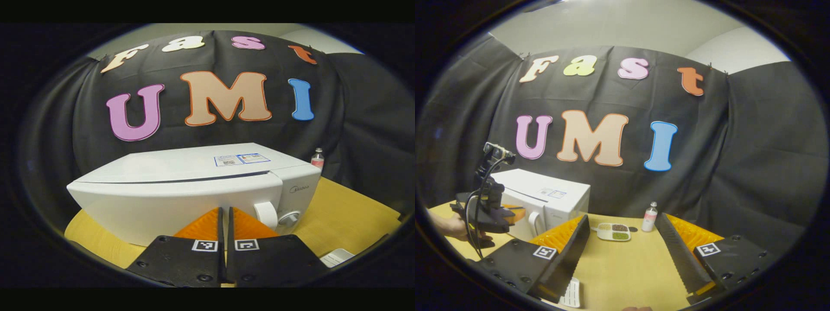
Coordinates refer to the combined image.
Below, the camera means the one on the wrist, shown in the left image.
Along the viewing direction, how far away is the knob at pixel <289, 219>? 16.6 centimetres
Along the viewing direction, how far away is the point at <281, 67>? 46.4 centimetres
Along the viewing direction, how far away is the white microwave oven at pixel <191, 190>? 13.6 centimetres
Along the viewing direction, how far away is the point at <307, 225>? 25.2 centimetres
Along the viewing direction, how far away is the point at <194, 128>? 55.5 centimetres
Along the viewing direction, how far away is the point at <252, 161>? 20.4 centimetres
